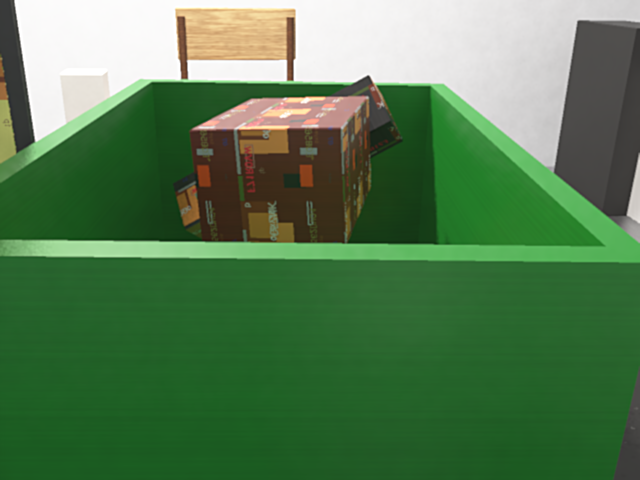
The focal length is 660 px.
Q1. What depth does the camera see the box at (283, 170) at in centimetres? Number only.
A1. 35.3

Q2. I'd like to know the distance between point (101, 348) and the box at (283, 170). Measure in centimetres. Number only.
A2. 16.0

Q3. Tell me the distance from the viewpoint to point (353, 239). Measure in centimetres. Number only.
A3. 60.4

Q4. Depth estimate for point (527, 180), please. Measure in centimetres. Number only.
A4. 30.6

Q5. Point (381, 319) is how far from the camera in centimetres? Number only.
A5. 21.9

